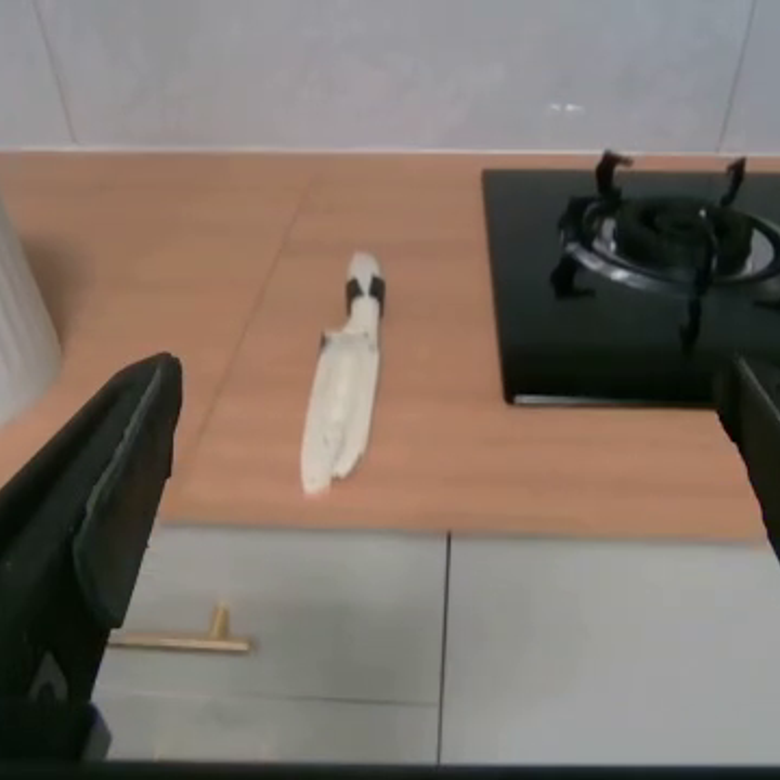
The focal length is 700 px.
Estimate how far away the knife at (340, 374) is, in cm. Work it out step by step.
Real size ~ 4.3 cm
Edges: (315, 370), (377, 380)
Size in the image = sqrt((377 - 315)**2 + (380 - 370)**2) = 63 px
Distance = focal length * real size / size in the image = 700 * 4.3 / 63 = 47.8 cm
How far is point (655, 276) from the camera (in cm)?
57.5
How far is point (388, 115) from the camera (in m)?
0.83
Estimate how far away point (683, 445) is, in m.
0.42
